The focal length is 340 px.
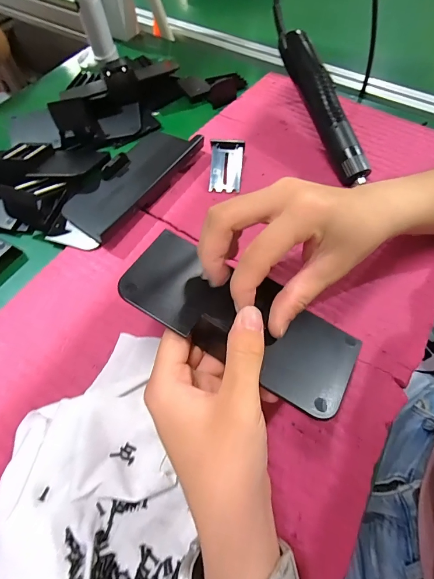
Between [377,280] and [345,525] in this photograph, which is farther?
[377,280]

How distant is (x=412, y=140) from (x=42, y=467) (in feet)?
1.596

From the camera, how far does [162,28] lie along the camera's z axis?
531 millimetres

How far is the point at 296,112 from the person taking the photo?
1.385 ft

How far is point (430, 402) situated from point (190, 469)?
33.5 cm

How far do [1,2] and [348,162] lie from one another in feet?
2.865

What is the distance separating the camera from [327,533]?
22.9cm

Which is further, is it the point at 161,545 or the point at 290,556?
the point at 161,545

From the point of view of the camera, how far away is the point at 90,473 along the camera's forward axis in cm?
24.5

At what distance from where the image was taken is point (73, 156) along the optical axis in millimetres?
394

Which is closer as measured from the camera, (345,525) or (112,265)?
(345,525)

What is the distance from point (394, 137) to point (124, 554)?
0.471 metres

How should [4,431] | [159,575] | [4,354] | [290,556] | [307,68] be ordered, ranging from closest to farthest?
[290,556] < [159,575] < [4,431] < [4,354] < [307,68]

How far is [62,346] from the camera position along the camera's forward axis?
0.298m

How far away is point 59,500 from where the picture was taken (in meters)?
0.246

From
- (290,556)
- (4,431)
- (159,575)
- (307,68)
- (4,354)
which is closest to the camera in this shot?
(290,556)

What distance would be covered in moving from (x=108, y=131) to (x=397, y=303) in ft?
1.256

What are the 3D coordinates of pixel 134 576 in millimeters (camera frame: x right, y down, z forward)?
(-49, 169, 230)

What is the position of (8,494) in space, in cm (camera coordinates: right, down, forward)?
(-13.4, 12.9, 24.5)

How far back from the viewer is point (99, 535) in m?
0.236

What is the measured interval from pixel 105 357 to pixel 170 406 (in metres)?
0.121

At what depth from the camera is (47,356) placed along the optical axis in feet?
0.966

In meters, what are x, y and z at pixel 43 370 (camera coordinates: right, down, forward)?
(-0.137, 0.061, 0.289)
